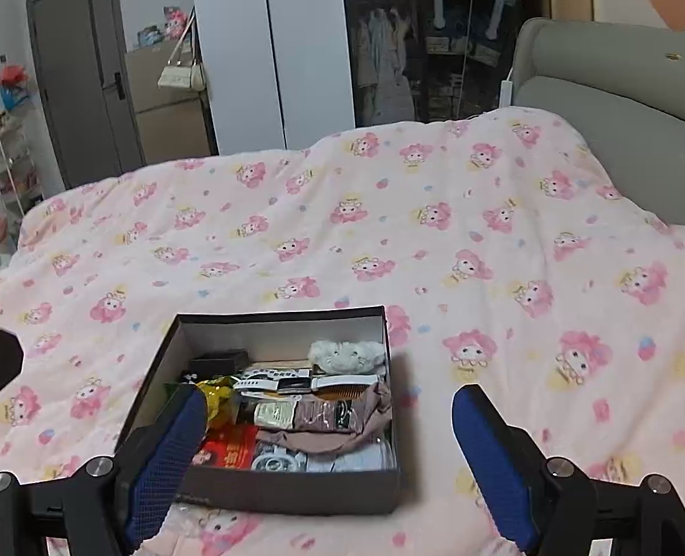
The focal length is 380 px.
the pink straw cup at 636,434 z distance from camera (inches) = can't see any pink straw cup
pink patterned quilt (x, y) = 521,264
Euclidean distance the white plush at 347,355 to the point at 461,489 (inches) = 8.8
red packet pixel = 228,451
